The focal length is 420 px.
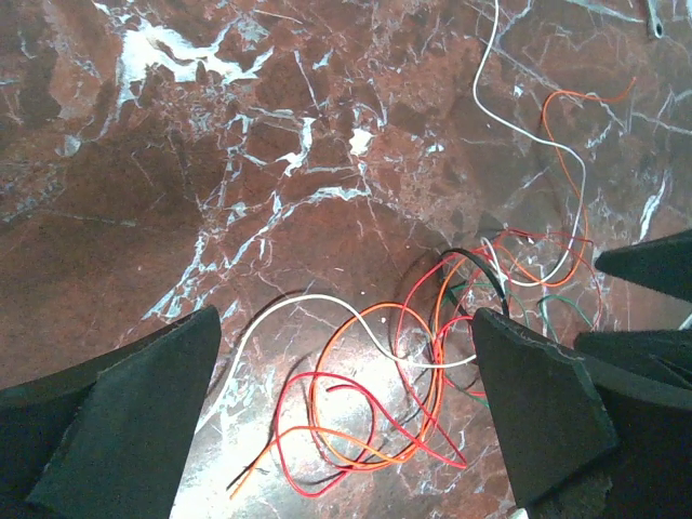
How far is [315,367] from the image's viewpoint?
26.5cm

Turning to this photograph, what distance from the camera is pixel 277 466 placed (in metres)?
0.251

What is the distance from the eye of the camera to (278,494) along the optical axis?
0.823ft

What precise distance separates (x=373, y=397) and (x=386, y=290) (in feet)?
0.236

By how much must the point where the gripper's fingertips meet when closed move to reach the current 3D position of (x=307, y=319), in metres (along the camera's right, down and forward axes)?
(-0.018, 0.019, 0.114)

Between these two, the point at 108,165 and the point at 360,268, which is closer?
the point at 108,165

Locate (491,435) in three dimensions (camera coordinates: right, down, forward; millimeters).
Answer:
(114, 138, 334)

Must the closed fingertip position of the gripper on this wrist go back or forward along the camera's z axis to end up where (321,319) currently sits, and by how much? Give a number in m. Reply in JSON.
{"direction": "forward", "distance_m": 0.118}

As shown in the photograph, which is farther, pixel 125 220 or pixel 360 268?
pixel 360 268

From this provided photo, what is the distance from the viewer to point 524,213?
1.181ft

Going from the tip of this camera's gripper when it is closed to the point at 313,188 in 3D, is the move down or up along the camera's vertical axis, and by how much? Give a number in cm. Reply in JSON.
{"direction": "up", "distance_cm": 6.4}

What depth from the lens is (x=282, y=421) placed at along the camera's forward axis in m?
0.254

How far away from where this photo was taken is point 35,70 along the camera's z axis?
0.201m

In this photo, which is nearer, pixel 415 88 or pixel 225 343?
pixel 225 343

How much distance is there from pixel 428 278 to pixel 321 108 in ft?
0.457

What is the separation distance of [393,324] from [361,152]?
0.392ft

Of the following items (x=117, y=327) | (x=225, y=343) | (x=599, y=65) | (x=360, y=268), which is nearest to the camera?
(x=117, y=327)

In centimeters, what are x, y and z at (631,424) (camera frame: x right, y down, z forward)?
(4.5, 2.6, 6.6)

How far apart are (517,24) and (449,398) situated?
1.052 feet

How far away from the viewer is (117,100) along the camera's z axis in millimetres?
217

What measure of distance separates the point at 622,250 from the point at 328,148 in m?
0.205

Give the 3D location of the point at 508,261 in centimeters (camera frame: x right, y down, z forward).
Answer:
(13.3, 0.0, 34.9)

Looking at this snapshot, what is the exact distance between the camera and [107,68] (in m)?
0.216

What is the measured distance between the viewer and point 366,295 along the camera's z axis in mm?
284

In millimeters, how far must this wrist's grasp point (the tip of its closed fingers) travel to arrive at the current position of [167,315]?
118

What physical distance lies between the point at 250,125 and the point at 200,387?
0.561 feet

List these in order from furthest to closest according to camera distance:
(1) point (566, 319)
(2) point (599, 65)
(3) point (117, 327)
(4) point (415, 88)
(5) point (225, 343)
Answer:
(2) point (599, 65)
(1) point (566, 319)
(4) point (415, 88)
(5) point (225, 343)
(3) point (117, 327)
